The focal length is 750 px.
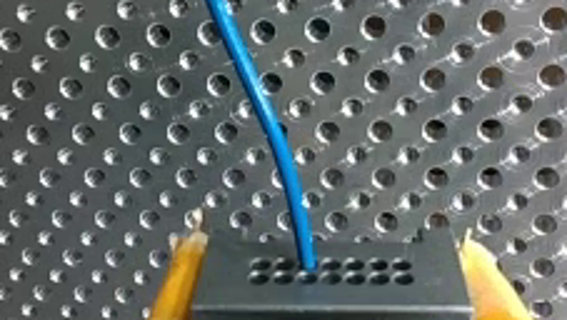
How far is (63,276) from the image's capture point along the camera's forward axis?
351mm

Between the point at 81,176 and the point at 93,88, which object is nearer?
the point at 93,88

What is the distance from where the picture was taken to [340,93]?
27.6cm

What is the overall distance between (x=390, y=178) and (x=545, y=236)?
6.3cm

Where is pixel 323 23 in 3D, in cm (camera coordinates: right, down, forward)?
(1.4, -4.9, 27.1)

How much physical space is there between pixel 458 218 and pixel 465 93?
5.3cm

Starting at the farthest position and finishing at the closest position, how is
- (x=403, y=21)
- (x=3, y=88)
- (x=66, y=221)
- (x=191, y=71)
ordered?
(x=66, y=221)
(x=3, y=88)
(x=191, y=71)
(x=403, y=21)

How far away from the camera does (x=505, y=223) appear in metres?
0.29

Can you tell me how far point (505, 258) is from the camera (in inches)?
11.58

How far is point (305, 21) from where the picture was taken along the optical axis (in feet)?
0.87

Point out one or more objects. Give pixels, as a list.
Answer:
- blue cable (233, 51)
- black connector (330, 286)

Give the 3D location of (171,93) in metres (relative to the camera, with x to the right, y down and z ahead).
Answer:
(-0.043, -0.026, 0.293)

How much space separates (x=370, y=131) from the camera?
0.28 meters

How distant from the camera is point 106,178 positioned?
12.41 inches

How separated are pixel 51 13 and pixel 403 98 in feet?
0.44

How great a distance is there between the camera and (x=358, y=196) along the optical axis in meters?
0.30

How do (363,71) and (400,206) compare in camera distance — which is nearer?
(363,71)

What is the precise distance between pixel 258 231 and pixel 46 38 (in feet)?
0.37
